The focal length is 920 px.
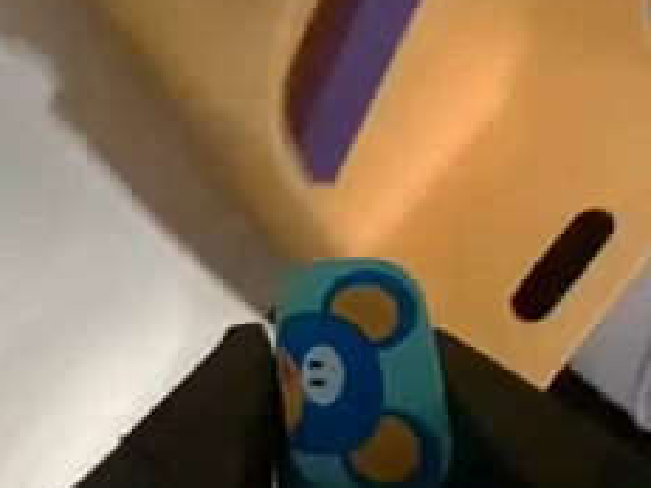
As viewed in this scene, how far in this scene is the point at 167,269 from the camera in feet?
0.836

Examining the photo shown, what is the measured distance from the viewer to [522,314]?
0.293 metres

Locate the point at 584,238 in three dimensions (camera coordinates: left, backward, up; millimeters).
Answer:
(-82, -301, 2)

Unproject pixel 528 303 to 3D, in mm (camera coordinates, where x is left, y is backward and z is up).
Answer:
(-62, -294, -18)

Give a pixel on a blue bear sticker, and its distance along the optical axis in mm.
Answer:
(350,455), 85 mm

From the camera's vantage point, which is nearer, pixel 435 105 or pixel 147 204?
pixel 147 204

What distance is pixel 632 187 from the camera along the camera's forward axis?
30.2cm

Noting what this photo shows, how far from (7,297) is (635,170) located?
20.0cm

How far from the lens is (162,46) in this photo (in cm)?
17.7

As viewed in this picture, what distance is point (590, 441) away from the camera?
0.253ft

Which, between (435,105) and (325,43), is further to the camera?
(435,105)

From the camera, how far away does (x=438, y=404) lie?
86mm

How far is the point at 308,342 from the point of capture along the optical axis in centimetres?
8.7

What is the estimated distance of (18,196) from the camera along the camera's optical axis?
0.678ft

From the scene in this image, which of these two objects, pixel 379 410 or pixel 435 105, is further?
pixel 435 105

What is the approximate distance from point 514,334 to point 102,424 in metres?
0.127

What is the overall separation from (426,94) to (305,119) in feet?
0.239

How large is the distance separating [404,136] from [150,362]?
0.109 metres
